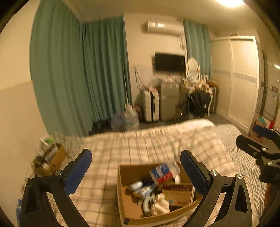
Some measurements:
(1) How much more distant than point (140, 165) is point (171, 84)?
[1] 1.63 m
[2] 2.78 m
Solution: 1
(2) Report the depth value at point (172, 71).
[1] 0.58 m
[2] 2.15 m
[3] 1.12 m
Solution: 2
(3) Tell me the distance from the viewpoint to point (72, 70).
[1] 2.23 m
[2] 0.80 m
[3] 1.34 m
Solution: 3
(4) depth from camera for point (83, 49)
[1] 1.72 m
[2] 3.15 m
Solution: 1
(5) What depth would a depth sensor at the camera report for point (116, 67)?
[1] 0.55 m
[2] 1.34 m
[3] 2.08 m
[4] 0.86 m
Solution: 3
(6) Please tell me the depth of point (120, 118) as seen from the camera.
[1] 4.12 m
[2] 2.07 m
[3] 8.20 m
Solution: 2
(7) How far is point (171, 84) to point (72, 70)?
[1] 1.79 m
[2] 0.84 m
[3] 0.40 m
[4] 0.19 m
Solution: 1
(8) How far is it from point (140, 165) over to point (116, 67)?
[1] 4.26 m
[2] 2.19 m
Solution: 2
